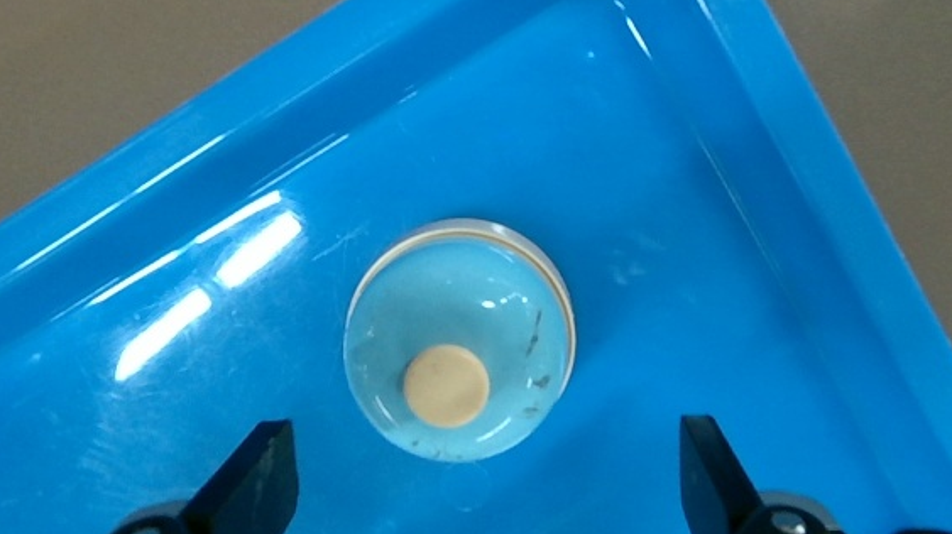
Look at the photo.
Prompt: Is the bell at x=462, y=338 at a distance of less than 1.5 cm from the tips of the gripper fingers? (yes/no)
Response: No

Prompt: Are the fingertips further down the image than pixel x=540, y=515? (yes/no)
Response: No

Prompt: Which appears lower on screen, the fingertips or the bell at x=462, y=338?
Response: The fingertips

